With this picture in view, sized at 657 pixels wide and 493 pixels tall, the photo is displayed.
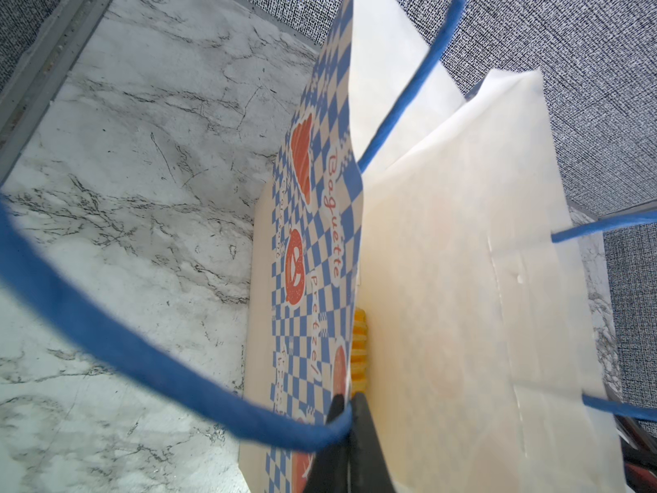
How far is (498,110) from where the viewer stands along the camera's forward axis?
0.152 m

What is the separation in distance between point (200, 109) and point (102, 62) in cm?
10.1

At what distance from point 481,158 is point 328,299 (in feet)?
0.428

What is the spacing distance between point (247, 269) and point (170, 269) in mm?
79

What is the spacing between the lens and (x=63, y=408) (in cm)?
24.8

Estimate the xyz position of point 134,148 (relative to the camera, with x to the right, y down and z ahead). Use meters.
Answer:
(-0.211, -0.100, 0.313)

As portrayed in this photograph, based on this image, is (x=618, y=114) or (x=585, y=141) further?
(x=585, y=141)

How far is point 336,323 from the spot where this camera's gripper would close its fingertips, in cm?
2.7

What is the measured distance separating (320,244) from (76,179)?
12.09 inches

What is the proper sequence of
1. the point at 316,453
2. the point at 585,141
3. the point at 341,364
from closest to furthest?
the point at 316,453 < the point at 341,364 < the point at 585,141

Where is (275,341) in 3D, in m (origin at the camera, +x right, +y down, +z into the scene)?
(-0.034, 0.058, 0.181)

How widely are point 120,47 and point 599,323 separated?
99.8 centimetres

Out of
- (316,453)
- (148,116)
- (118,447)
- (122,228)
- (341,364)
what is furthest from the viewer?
(148,116)

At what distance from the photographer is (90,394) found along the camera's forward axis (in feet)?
0.840

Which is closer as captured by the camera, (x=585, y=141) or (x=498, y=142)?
(x=498, y=142)

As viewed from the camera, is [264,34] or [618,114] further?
[618,114]

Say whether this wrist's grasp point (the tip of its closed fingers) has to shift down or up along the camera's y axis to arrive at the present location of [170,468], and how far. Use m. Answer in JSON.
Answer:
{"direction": "down", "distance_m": 0.145}

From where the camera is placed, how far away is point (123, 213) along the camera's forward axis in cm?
29.6

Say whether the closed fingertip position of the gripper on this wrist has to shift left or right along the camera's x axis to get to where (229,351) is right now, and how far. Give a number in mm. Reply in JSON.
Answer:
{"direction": "left", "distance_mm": 111}

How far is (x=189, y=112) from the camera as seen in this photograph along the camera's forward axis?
1.132ft

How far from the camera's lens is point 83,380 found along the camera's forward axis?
0.256m

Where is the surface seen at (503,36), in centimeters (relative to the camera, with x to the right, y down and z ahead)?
(27.4, -30.7, 42.1)

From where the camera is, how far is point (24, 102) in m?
0.290

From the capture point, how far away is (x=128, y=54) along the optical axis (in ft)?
1.090

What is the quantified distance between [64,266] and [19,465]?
15.1cm

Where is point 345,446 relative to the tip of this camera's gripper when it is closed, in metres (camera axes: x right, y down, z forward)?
(0.000, -0.005, -0.024)

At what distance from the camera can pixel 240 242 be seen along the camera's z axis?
0.336m
